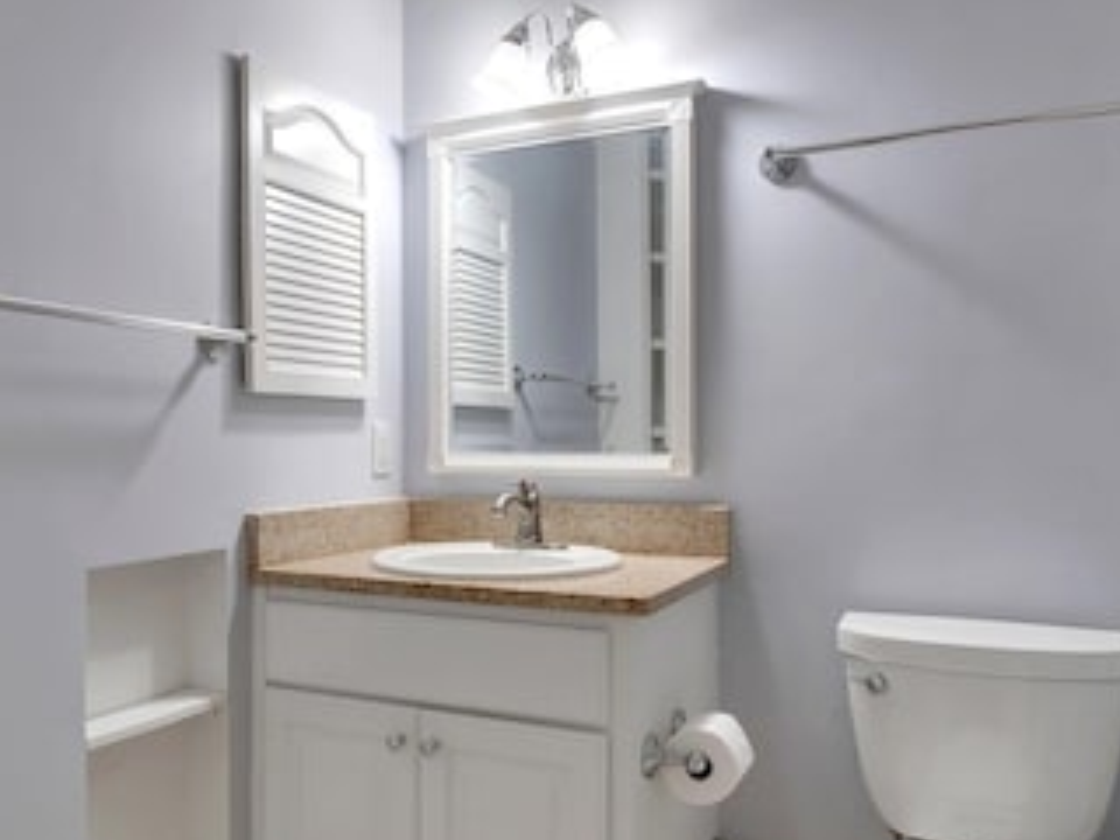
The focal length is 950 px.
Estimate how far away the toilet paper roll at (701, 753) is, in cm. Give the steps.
Edge pixels: (706, 712), (706, 808)
True size ≈ 16.1 cm
Size in the image = 808 − 712 = 96 px
Distance = focal length × true size / size in the image = 950 × 16.1 / 96 = 159.3 cm
